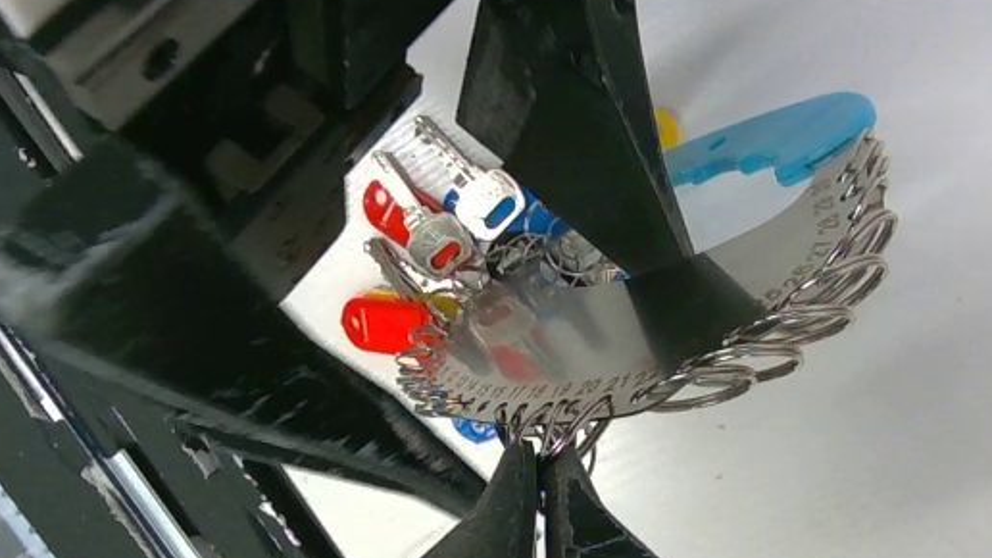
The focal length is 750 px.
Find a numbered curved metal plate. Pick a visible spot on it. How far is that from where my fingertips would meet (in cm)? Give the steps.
Where the fingertips would meet: pixel (544, 458), depth ≈ 14.9 cm
Numbered curved metal plate: pixel (535, 341), depth ≈ 17.7 cm
Forward = object depth − fingertip depth = 17.7 − 14.9 = 2.8 cm
Right of the fingertips ≈ -0.2 cm
Down from the fingertips ≈ -2.4 cm
Distance = √(forward² + right² + down²) = √(2.8² + (-0.2)² + (-2.4)²) = 3.7 cm
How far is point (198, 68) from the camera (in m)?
0.115
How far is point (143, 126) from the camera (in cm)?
11.2
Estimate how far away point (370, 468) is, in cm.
13.1
